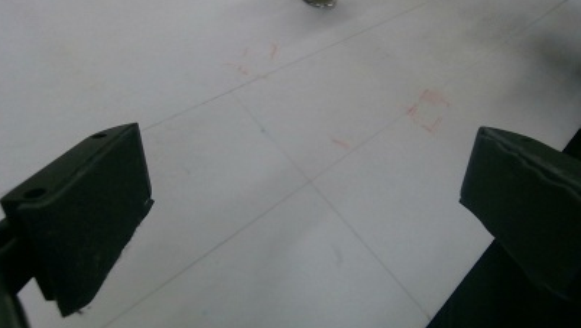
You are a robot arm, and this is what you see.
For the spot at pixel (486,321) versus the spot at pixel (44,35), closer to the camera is the spot at pixel (486,321).
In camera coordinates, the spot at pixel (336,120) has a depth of 242 millimetres.
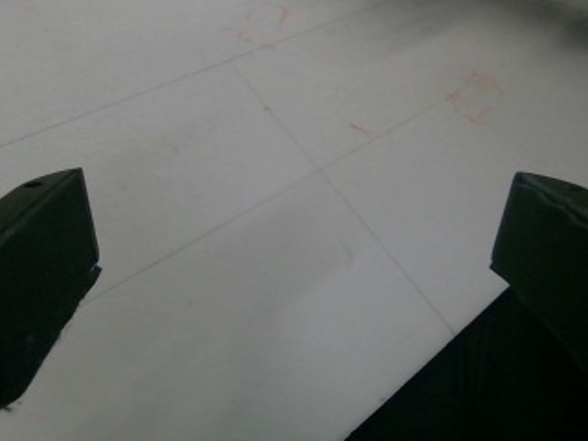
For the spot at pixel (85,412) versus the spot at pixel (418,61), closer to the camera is the spot at pixel (85,412).
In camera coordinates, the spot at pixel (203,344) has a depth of 165 millimetres.
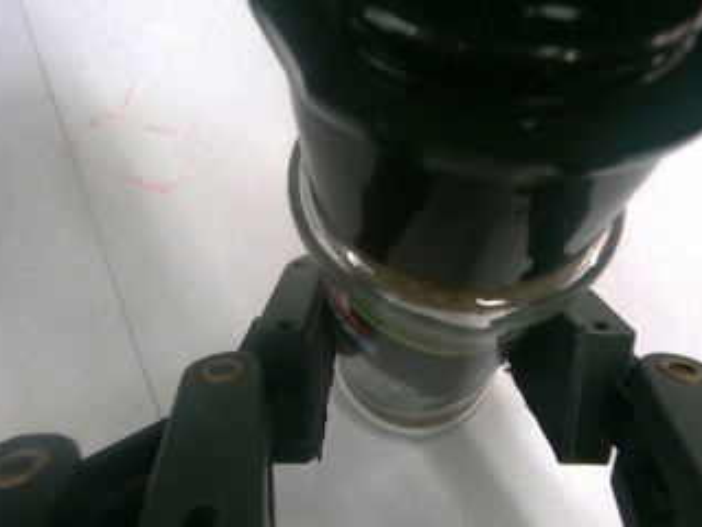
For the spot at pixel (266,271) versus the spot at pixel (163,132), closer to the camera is the spot at pixel (266,271).
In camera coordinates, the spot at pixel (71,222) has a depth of 153 millimetres.
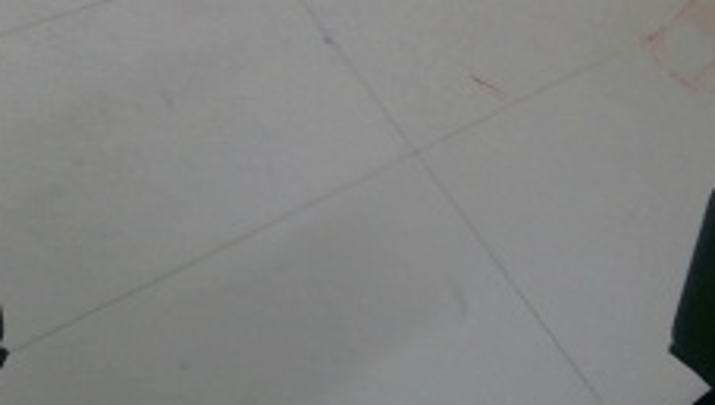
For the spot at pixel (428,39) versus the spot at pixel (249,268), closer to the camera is the spot at pixel (249,268).
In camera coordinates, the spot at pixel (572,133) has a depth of 243 millimetres.
